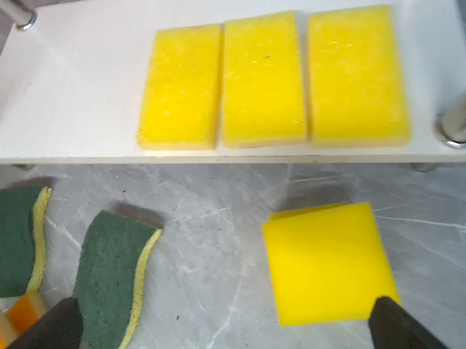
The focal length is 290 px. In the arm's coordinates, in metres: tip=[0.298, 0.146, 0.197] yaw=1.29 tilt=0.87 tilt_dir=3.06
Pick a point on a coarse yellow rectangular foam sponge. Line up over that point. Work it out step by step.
Coarse yellow rectangular foam sponge: pixel (181, 97)
Where the gripper would land: (272, 286)
Offset right in the image ≈ -0.065 m
Offset up in the image ≈ 0.148 m
Image right, in the arm's axes = (cos(yaw), sin(yaw)) = (cos(1.29), sin(1.29)) = (0.277, 0.961)
Image up, in the arm's axes = (-sin(yaw), cos(yaw)) = (-0.961, 0.277)
Move = offset right × image right + offset up × image up = -0.065 × (0.277, 0.961) + 0.148 × (-0.961, 0.277) = (-0.160, -0.021) m
Target = tip + move = (0.298, 0.146) + (-0.160, -0.021) = (0.138, 0.125) m
Distance to move = √((-0.160)² + (-0.021)²) = 0.161 m
Lined up already (within 0.02 m)? 0.161 ≥ 0.02, so no
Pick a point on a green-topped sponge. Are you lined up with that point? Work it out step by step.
Green-topped sponge: pixel (13, 240)
Where the gripper would land: (272, 286)
Offset right in the image ≈ -0.276 m
Offset up in the image ≈ 0.043 m
Image right, in the arm's axes = (cos(yaw), sin(yaw)) = (cos(1.29), sin(1.29)) = (0.277, 0.961)
Image up, in the arm's axes = (-sin(yaw), cos(yaw)) = (-0.961, 0.277)
Move = offset right × image right + offset up × image up = -0.276 × (0.277, 0.961) + 0.043 × (-0.961, 0.277) = (-0.118, -0.253) m
Target = tip + move = (0.298, 0.146) + (-0.118, -0.253) = (0.180, -0.107) m
Distance to move = √((-0.118)² + (-0.253)²) = 0.279 m
Lined up (within 0.02 m)? 0.279 ≥ 0.02, so no
